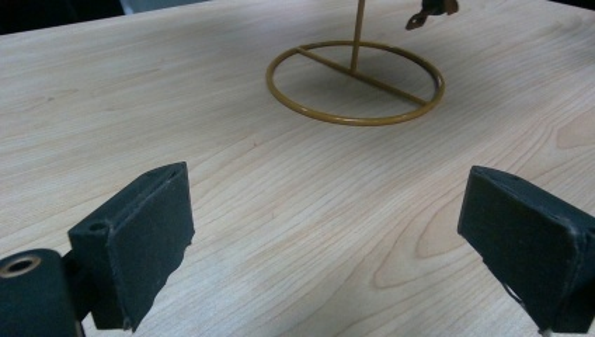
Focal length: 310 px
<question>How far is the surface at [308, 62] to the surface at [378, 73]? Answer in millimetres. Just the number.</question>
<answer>70</answer>
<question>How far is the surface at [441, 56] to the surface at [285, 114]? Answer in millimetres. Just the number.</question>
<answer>194</answer>
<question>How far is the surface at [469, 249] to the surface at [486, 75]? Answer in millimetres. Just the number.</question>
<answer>211</answer>
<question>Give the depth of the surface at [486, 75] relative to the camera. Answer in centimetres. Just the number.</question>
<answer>29</answer>
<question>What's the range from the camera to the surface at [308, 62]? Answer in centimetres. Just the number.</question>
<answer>31</answer>
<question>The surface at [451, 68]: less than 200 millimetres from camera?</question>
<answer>no</answer>
